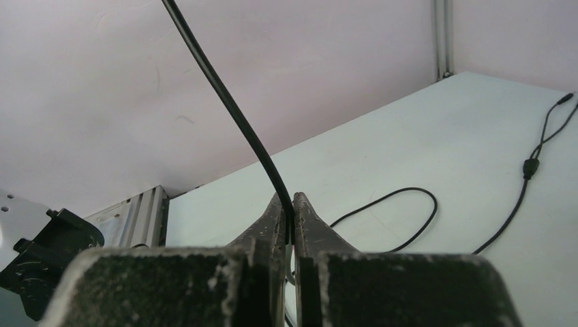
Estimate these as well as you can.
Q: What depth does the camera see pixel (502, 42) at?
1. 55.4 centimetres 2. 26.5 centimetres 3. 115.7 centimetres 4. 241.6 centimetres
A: 1. 55.4 centimetres
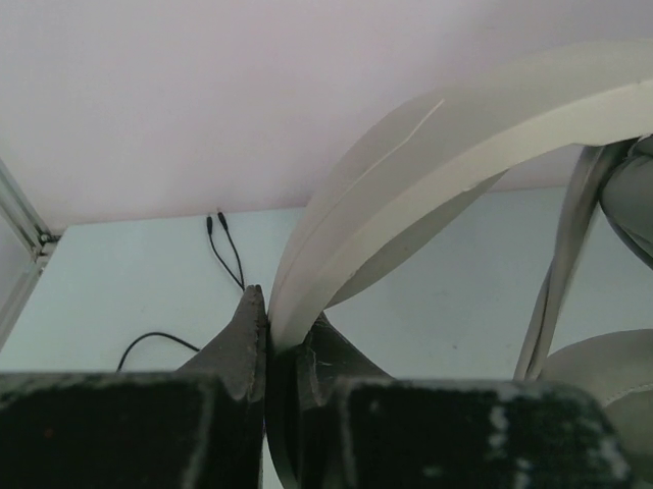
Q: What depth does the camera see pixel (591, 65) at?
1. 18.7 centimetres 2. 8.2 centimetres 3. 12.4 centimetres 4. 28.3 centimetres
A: 2. 8.2 centimetres
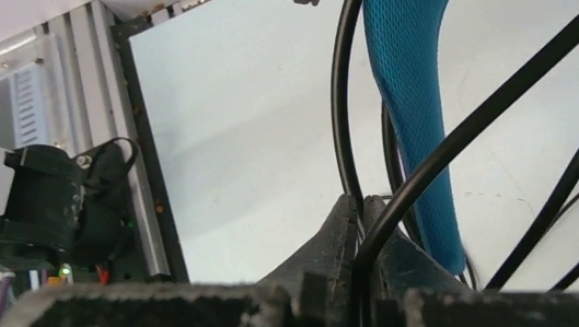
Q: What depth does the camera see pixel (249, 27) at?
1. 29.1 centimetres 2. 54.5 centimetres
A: 2. 54.5 centimetres
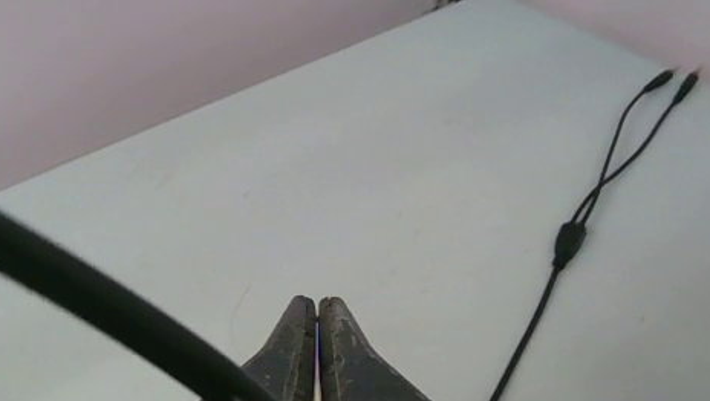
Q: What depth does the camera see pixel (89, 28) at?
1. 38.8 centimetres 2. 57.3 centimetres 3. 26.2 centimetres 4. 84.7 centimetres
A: 2. 57.3 centimetres
